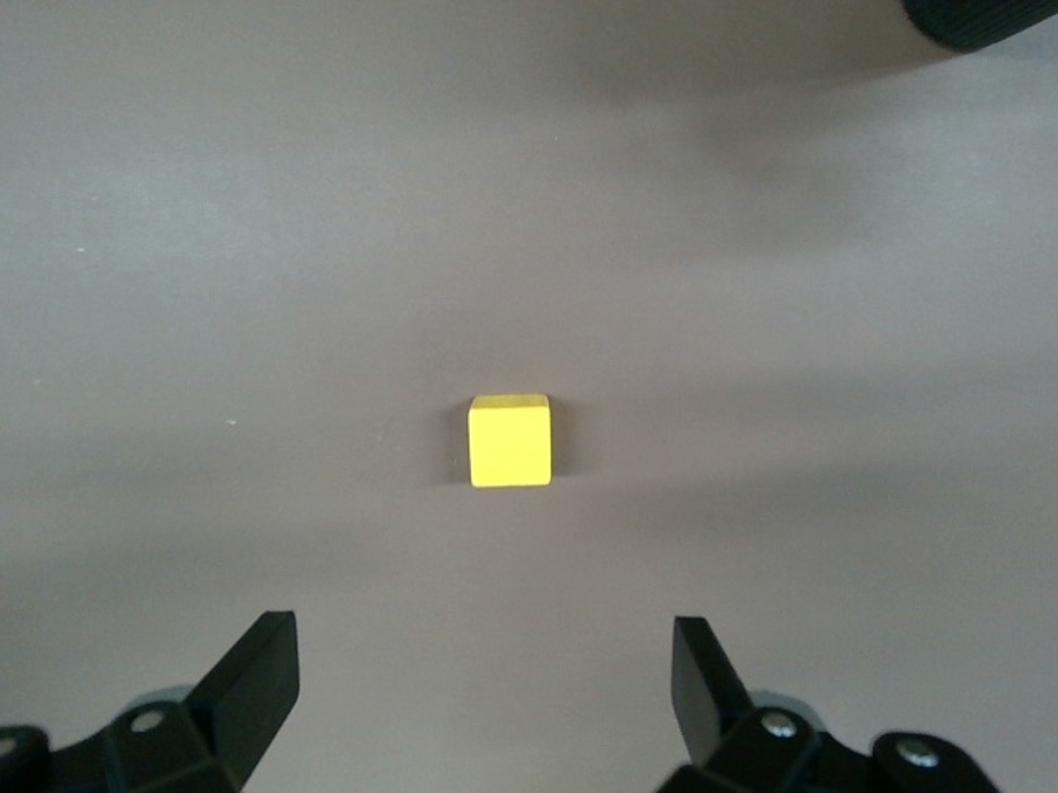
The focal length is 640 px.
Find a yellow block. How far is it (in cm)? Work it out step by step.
Pixel: (508, 425)
Endpoints: (508, 395), (510, 484)
Size in the image = √((510 − 508)² + (484 − 395)²) = 89 px
Physical size ≈ 5.7 cm
Depth = focal length × physical size ÷ size in the image = 640 × 5.7 ÷ 89 = 41.0 cm
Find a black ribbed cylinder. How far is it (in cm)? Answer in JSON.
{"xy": [964, 25], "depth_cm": 36.4}
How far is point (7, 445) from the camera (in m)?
0.435
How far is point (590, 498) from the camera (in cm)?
44.8
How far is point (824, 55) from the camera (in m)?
0.393
